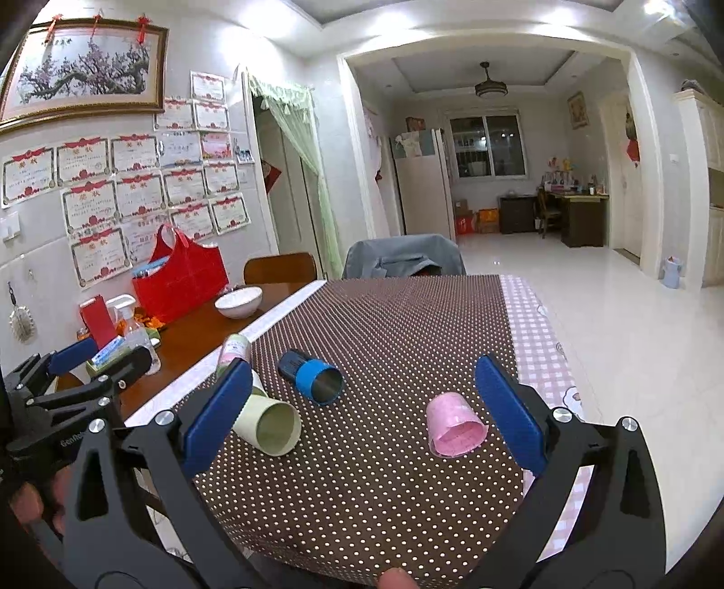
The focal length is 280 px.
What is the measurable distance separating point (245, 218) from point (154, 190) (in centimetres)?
65.9

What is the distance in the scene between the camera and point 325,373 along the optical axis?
421 millimetres

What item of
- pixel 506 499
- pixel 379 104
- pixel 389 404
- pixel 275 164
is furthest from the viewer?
pixel 379 104

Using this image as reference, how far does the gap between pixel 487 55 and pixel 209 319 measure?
4.080 meters

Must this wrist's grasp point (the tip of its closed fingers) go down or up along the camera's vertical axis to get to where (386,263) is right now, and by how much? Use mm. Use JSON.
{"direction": "up", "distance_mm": 105}

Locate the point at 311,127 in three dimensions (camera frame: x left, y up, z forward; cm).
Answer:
(48.7, 140.7, 228.8)

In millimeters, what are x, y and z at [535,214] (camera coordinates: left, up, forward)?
(-2858, 1099, 3940)

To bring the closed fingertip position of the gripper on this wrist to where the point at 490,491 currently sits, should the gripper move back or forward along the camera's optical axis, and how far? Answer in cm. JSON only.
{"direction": "forward", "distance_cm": 8.9}

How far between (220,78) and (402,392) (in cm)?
194.5

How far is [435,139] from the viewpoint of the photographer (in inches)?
136.75

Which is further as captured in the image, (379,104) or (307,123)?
(379,104)

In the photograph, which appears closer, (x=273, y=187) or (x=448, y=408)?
(x=448, y=408)

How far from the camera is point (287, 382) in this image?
0.490 m

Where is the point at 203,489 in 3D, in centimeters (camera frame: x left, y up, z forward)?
(21.7, -28.3, 25.0)

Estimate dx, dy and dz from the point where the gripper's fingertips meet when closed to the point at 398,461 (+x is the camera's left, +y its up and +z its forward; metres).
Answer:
(-0.043, -0.190, 0.166)

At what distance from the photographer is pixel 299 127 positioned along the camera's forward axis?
2.110m

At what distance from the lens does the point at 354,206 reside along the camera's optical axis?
259.3 cm

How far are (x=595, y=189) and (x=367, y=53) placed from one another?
11.285 feet

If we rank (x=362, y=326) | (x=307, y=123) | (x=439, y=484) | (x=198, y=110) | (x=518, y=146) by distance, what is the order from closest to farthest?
(x=439, y=484), (x=362, y=326), (x=198, y=110), (x=307, y=123), (x=518, y=146)

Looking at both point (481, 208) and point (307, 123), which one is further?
point (481, 208)

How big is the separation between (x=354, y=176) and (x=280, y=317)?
2.037 m

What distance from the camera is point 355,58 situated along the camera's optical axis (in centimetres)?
214.6

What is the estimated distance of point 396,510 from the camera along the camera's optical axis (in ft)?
0.737

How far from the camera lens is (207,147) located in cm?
126.2

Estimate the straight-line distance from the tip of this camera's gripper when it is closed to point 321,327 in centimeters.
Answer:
57.6

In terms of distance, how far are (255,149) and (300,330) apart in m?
1.508

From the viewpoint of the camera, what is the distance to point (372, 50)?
2020 mm
